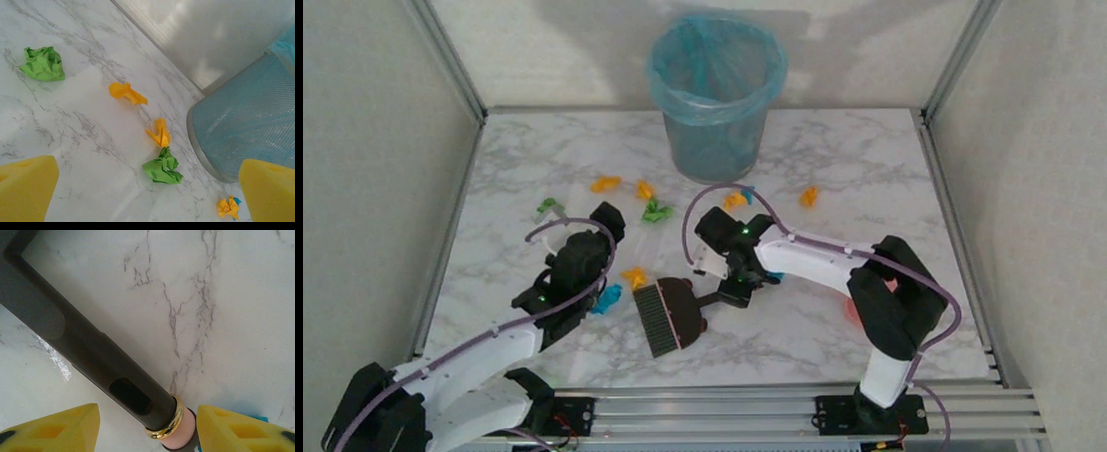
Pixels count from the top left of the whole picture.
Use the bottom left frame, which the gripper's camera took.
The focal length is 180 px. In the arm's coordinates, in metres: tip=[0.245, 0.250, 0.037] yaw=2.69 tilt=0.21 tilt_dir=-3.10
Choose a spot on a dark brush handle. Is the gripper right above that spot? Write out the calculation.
Dark brush handle: at (92, 350)
Spot straight below the gripper: (147, 409)
Offset right in the image ≈ -0.025 m
Offset up in the image ≈ 0.033 m
Image right, in the arm's axes = (cos(yaw), sin(yaw)) = (cos(2.69), sin(2.69)) = (-0.900, 0.436)
Image up, in the arm's axes = (-sin(yaw), cos(yaw)) = (-0.436, -0.900)
Move = offset right · image right + offset up · image up = -0.025 · (-0.900, 0.436) + 0.033 · (-0.436, -0.900) = (0.008, -0.041) m
Goal = tip + move = (0.245, 0.250) + (0.008, -0.041) = (0.253, 0.209) m
Length of the move = √(0.008² + (-0.041)²) = 0.042 m
Lined up (within 0.02 m)? 0.042 ≥ 0.02, so no
